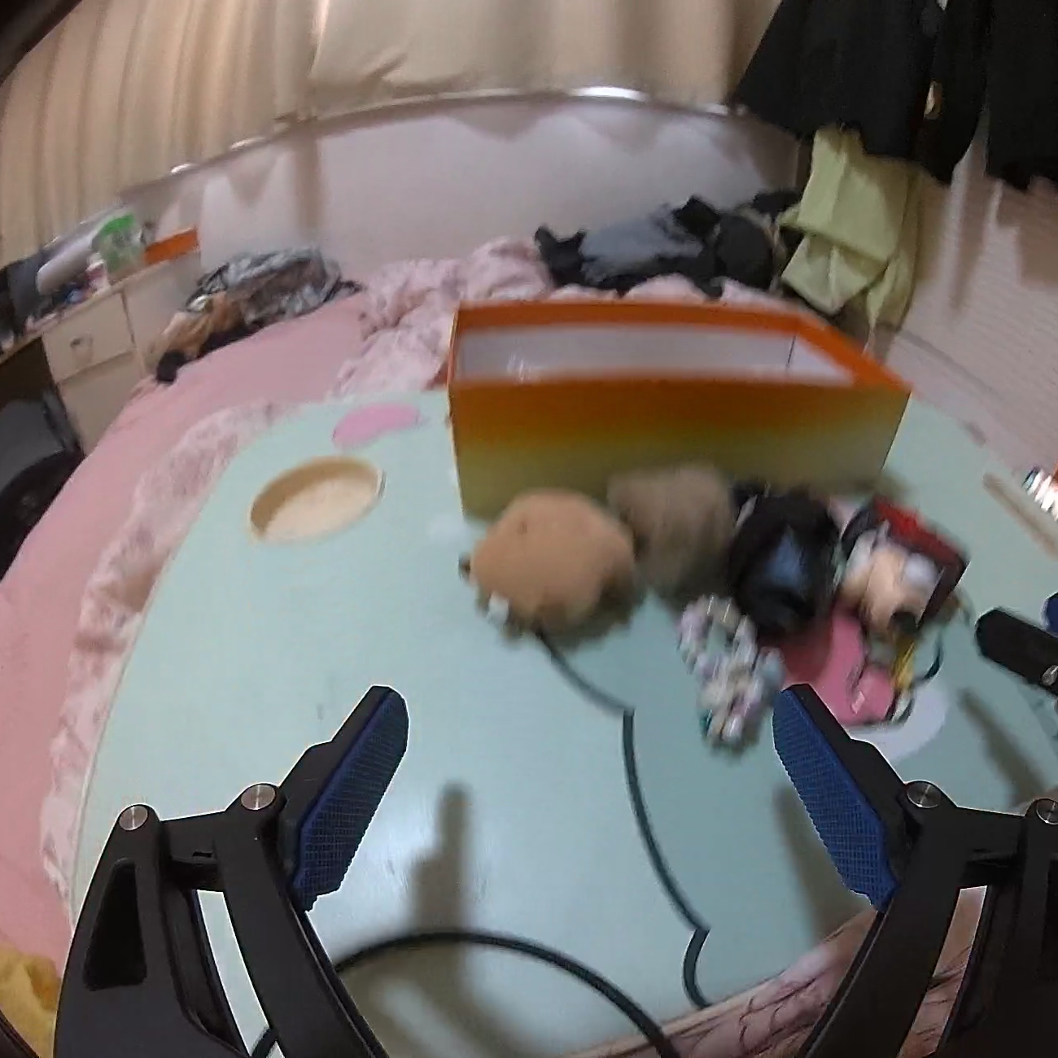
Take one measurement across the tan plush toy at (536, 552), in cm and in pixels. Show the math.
Actual span ≈ 4.6 cm
Edge pixels: (498, 520), (601, 607)
Span in pixels = √((601 - 498)² + (607 - 520)²) = 135 px
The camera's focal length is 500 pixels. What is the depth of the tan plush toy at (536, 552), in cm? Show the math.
Depth = focal length · actual span / span in pixels = 500 · 4.6 / 135 = 17.0 cm
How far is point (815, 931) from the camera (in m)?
0.097
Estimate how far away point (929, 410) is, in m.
0.369
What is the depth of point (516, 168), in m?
1.043
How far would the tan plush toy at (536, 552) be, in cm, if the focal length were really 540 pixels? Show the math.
Depth = focal length · actual span / span in pixels = 540 · 4.6 / 135 = 18.4 cm
